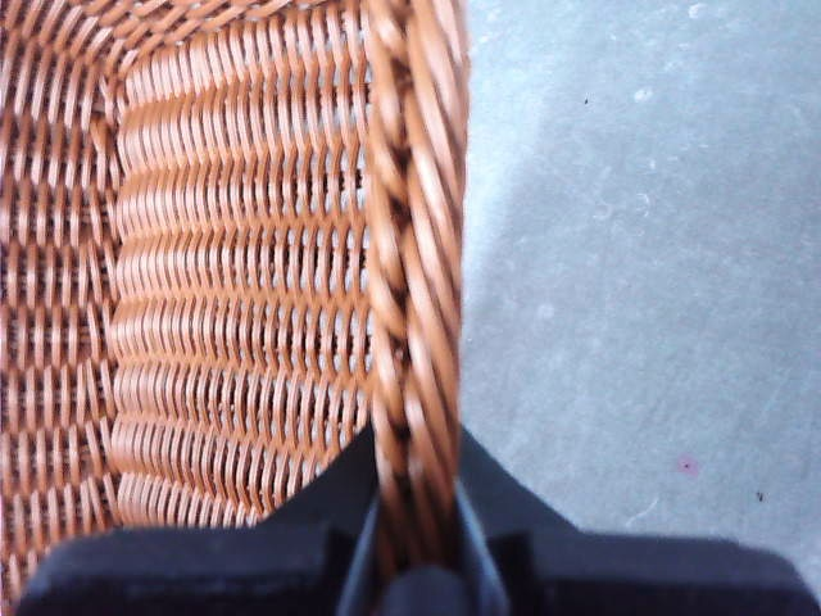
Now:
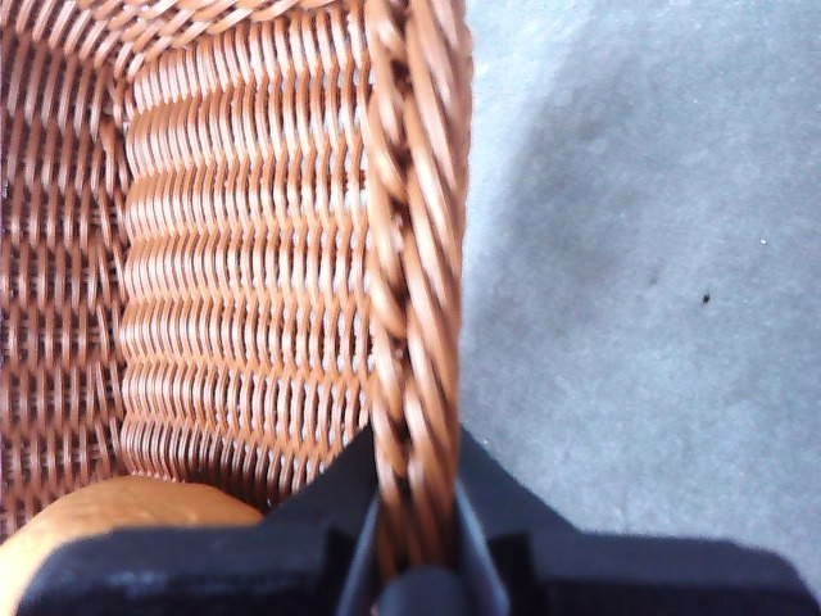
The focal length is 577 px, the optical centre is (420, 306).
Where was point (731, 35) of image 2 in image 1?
hidden
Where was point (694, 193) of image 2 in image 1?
hidden
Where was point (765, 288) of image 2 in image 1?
[469, 368]
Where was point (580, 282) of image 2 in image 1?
hidden
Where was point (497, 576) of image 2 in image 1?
on the gripper
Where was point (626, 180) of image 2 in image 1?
hidden
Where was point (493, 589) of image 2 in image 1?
on the gripper
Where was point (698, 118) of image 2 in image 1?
hidden
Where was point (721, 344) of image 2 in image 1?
hidden
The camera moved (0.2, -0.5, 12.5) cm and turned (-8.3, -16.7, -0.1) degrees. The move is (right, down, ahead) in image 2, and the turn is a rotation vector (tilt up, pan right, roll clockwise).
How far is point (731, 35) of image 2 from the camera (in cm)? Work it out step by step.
Same point in image 1: hidden, so can't triangulate
Estimated depth ≈ 27.7 cm
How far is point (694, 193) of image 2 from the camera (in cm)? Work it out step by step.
Same point in image 1: hidden, so can't triangulate
Estimated depth ≈ 26.7 cm
